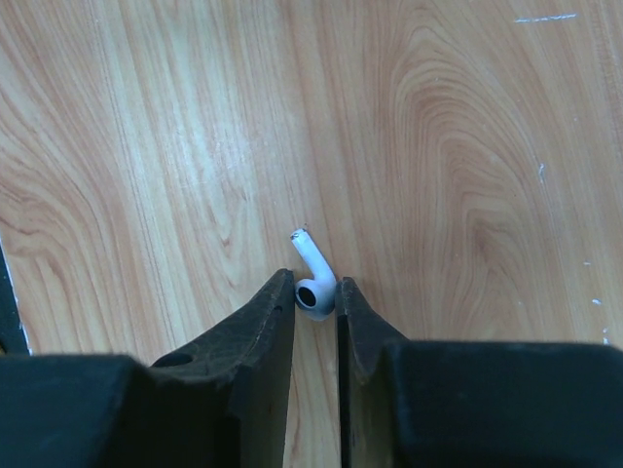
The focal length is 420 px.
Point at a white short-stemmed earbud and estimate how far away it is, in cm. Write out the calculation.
Pixel: (313, 290)
Edge pixels: (312, 239), (318, 320)
Apparent size = √((318 - 312)² + (320 - 239)²) = 81 px
Physical size ≈ 2.9 cm
Depth = focal length · physical size / apparent size = 420 · 2.9 / 81 = 15.0 cm
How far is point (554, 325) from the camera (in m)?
0.156
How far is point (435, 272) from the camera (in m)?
0.154
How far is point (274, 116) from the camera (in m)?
0.151
